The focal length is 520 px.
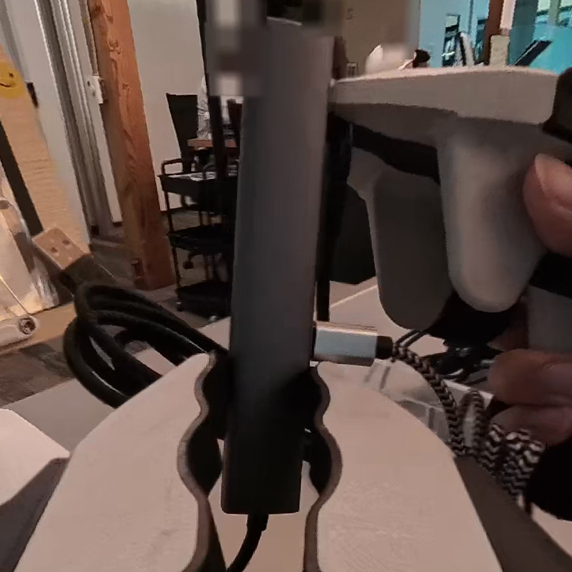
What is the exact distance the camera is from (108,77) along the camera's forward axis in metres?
2.957

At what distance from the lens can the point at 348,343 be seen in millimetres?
143

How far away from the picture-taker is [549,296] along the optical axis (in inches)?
6.52

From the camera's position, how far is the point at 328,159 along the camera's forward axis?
156 mm

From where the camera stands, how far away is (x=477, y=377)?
1.708 ft

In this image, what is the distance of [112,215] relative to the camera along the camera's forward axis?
16.410 feet

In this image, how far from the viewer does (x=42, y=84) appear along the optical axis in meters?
3.988

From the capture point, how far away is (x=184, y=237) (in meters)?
2.692

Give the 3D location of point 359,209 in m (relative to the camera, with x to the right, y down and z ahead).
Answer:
(0.165, -0.155, 1.248)

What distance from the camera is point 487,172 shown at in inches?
5.71
